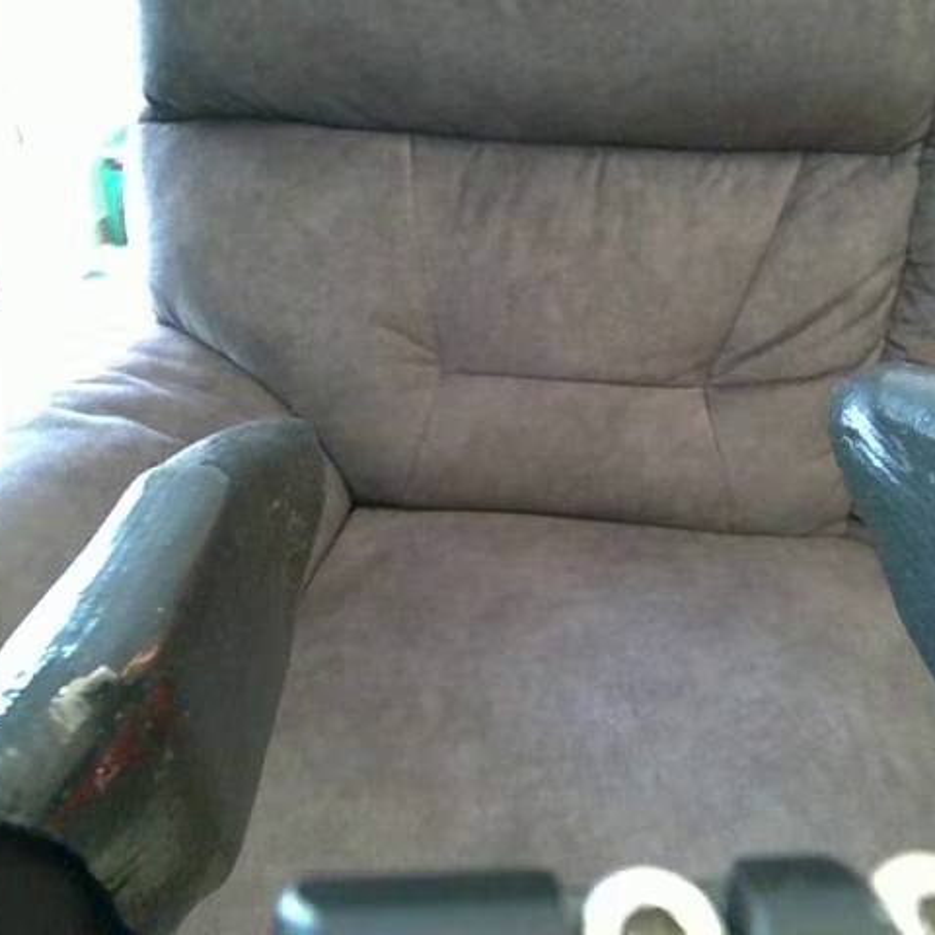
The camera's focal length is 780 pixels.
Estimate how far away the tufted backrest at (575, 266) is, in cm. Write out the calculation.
Real size ≈ 63.4 cm
Edges: (152, 266), (902, 266)
Size in the image = 902 - 152 = 750 px
Distance = focal length * real size / size in the image = 780 * 63.4 / 750 = 65.9 cm
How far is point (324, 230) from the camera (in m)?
0.64
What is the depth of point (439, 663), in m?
0.52
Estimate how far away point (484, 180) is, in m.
0.63
